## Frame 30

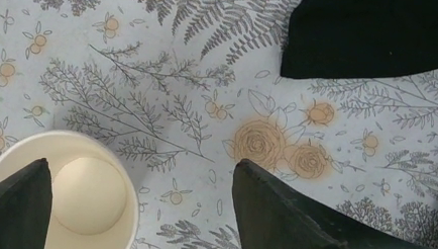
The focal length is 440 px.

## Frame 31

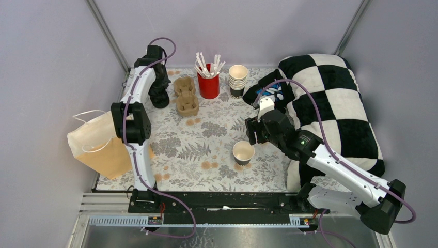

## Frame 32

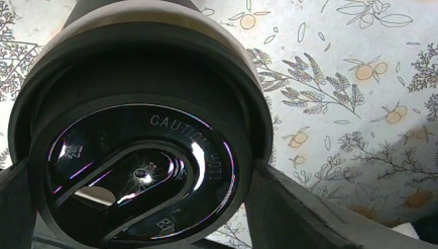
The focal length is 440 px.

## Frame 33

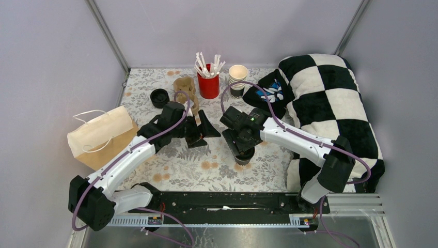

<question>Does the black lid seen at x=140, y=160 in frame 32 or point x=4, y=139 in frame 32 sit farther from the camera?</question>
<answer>point x=4, y=139 in frame 32</answer>
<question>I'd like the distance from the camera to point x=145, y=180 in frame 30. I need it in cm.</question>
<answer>34.5</answer>
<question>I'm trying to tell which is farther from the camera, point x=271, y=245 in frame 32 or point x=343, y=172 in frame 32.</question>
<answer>point x=343, y=172 in frame 32</answer>
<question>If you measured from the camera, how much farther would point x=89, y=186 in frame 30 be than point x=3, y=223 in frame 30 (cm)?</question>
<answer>24.4</answer>
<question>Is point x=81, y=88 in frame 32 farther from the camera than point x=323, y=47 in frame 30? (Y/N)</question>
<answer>N.</answer>
